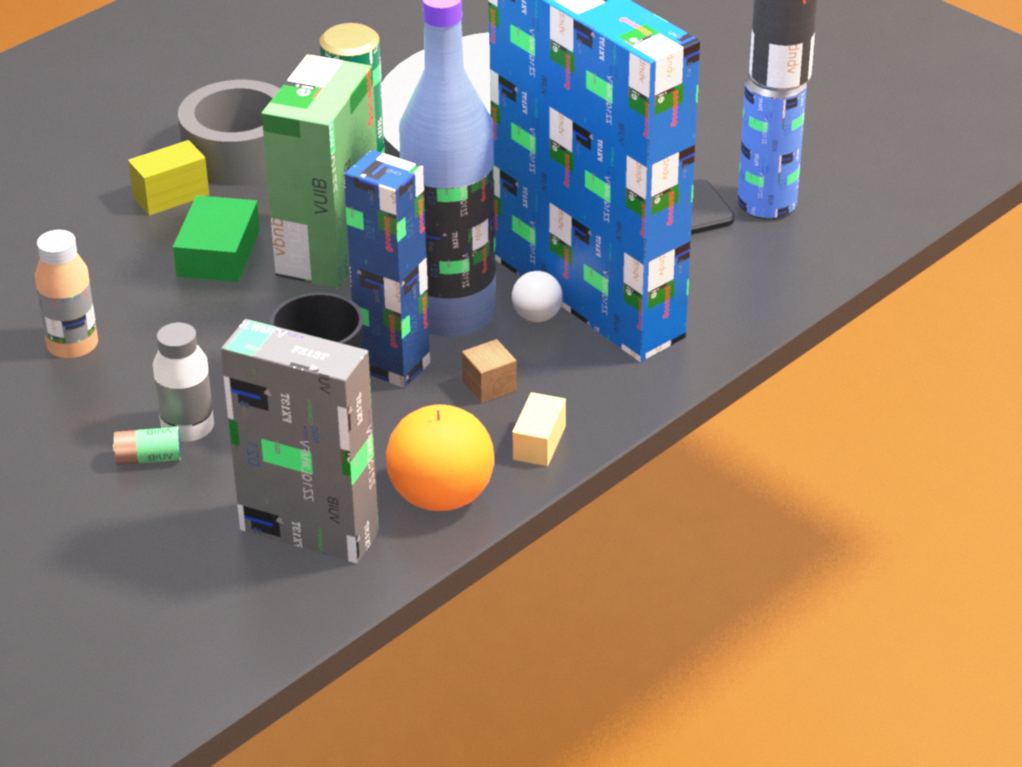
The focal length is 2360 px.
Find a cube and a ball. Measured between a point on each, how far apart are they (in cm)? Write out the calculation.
Cube: pixel (489, 371), depth ~ 189.6 cm
Ball: pixel (536, 296), depth ~ 196.8 cm
Offset in the image plane ~ 7.3 cm
Depth offset = 196.8 - 189.6 = 7.2 cm
Total distance = sqrt(offset in the image plane**2 + depth offset**2) = sqrt(7.3**2 + 7.2**2) = 10.3 cm
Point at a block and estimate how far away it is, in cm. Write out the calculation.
Position in the image: (216, 239)
Edge pixels: (178, 235), (254, 241)
Size in the image = sqrt((254 - 178)**2 + (241 - 235)**2) = 76 px
Actual size ~ 6.6 cm
Distance = focal length * actual size / size in the image = 2360 * 6.6 / 76 = 204.9 cm
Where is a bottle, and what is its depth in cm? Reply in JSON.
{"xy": [453, 178], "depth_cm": 188.3}
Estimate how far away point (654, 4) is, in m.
2.411
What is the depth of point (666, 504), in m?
2.827
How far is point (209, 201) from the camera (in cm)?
208.5
